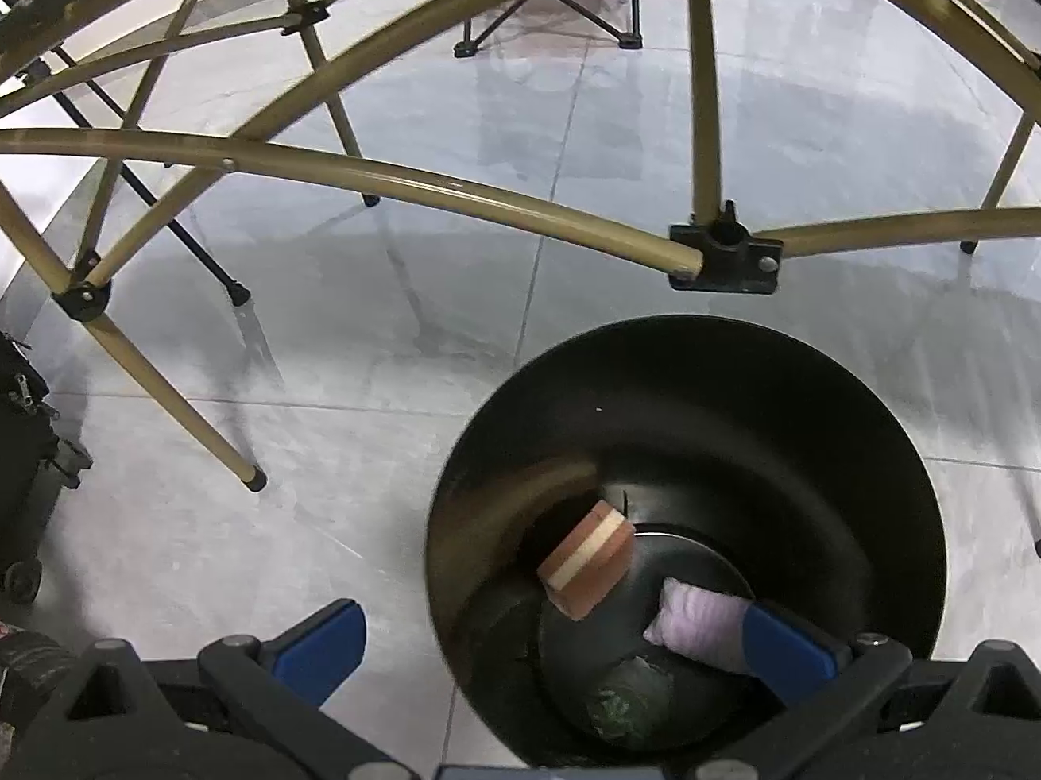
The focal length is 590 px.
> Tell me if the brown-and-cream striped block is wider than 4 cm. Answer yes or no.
yes
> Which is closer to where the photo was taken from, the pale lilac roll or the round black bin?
The round black bin is closer to the camera.
